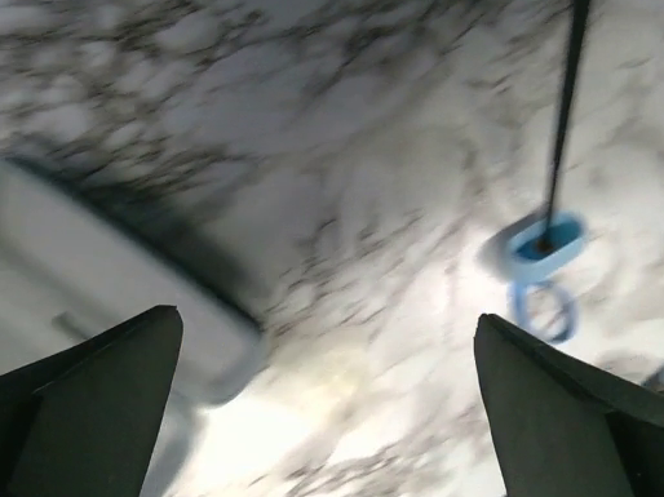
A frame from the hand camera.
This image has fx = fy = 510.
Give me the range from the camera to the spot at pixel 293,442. It's roughly 32.0 cm from the lens.
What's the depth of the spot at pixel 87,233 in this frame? About 26.9 cm.
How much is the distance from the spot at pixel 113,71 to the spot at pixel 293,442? Roughly 25.6 cm.
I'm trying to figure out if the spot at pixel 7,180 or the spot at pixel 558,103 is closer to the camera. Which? The spot at pixel 7,180 is in front.
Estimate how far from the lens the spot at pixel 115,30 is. I'd say 31.3 cm.
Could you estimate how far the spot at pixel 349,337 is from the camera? The spot at pixel 349,337 sits about 32.6 cm away.
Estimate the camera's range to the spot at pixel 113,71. The camera is 31.2 cm from the spot at pixel 113,71.
